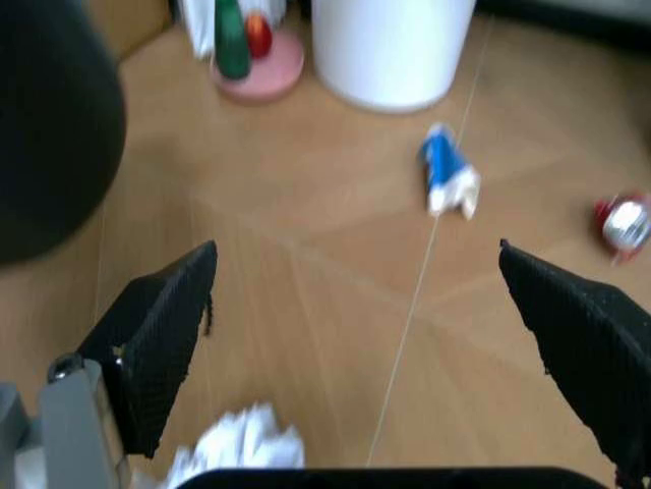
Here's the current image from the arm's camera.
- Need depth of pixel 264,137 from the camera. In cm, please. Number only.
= 66
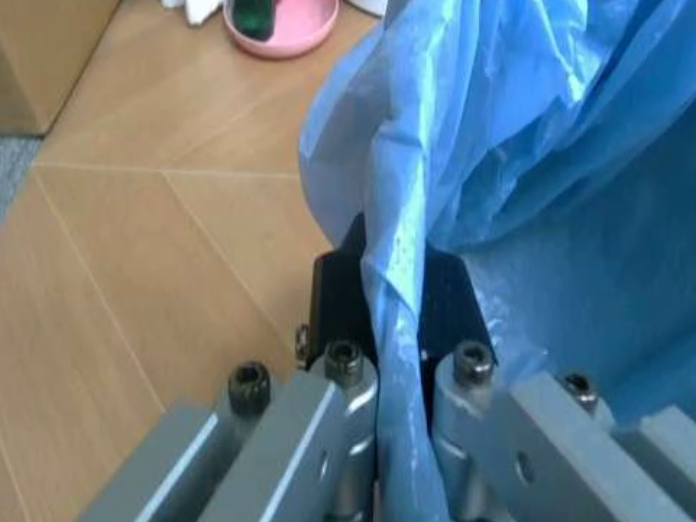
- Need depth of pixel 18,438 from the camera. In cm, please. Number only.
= 49
